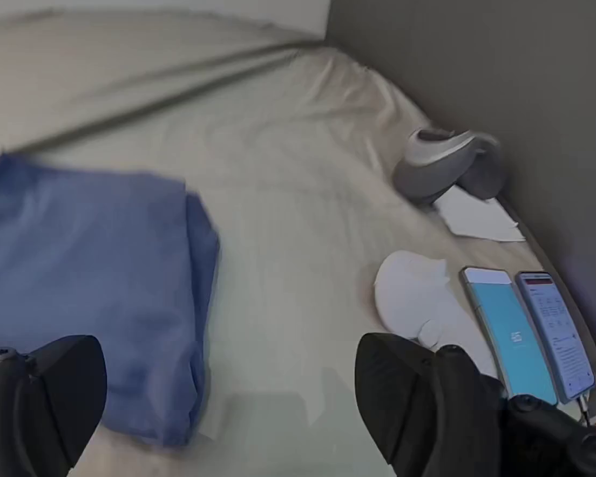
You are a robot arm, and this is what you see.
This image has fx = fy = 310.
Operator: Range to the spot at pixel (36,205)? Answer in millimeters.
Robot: 199 millimeters.
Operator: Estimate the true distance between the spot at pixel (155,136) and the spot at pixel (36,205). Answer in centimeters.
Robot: 14.9 centimeters.
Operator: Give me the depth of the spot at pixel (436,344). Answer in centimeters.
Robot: 21.1 centimeters.
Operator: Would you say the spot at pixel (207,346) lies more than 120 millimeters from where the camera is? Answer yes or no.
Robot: Yes.
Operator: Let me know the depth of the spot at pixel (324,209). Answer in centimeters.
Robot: 28.7 centimeters.
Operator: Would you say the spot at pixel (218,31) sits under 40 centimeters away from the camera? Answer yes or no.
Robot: No.
